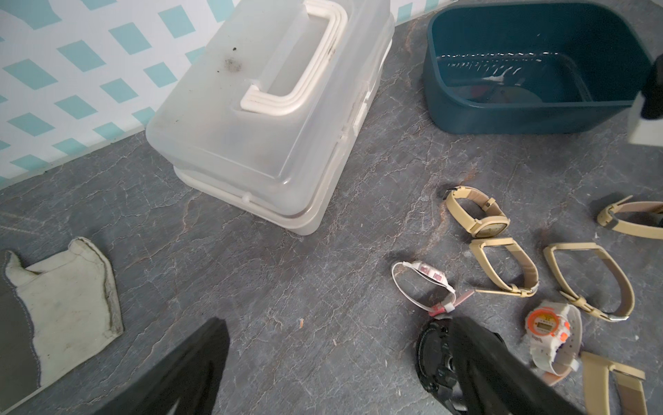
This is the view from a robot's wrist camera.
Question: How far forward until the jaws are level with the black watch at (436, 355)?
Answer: 2.3 inches

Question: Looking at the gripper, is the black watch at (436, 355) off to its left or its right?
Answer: right

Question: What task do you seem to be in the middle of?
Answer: sorting watches into a container

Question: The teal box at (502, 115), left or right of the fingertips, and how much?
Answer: right by 7.5 inches

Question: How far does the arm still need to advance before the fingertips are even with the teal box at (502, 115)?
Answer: 8.4 inches

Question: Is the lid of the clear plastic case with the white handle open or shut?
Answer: shut

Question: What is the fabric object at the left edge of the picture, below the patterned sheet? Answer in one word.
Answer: cloth

